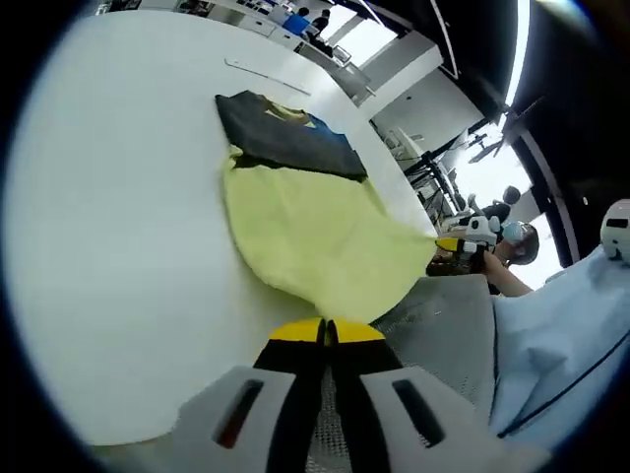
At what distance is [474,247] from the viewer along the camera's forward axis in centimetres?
35.1

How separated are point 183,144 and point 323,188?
0.703 ft

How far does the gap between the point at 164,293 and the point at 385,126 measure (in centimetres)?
534.0

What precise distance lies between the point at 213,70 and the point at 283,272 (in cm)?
42.8

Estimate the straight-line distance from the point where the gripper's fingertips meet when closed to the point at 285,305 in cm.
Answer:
8.4

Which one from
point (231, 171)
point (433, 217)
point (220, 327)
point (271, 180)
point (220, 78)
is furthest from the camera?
point (433, 217)

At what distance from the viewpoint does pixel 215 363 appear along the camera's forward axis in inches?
4.87

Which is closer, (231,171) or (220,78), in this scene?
(231,171)

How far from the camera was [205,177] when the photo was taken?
195 mm

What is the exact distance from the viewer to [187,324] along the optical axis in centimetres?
12.5

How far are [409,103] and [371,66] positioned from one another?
135.5 centimetres

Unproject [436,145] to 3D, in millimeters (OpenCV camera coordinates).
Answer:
(2534, -1957, 3904)

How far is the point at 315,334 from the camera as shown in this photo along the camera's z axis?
0.316 ft

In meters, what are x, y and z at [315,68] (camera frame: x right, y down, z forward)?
(-0.048, -0.884, 0.867)

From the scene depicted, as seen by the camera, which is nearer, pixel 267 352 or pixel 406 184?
pixel 267 352

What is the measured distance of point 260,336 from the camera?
0.163m

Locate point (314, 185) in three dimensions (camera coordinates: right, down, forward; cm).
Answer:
(-1.5, -7.0, 31.1)

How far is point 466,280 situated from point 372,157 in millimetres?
472

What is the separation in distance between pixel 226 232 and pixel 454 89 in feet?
18.091

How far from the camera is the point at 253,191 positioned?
0.228 metres

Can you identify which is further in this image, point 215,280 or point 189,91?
point 189,91

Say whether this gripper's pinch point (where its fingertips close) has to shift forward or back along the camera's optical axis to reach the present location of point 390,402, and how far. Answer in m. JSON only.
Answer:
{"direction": "back", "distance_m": 0.079}

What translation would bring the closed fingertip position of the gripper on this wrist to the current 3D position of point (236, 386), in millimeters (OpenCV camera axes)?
(-28, 3, -72)

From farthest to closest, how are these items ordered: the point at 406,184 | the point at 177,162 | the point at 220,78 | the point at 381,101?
the point at 381,101, the point at 406,184, the point at 220,78, the point at 177,162

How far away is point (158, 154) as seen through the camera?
160 millimetres

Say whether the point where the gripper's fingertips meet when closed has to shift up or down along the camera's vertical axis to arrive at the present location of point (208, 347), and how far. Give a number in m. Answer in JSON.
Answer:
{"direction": "down", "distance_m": 0.041}

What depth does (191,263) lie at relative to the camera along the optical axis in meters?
0.150
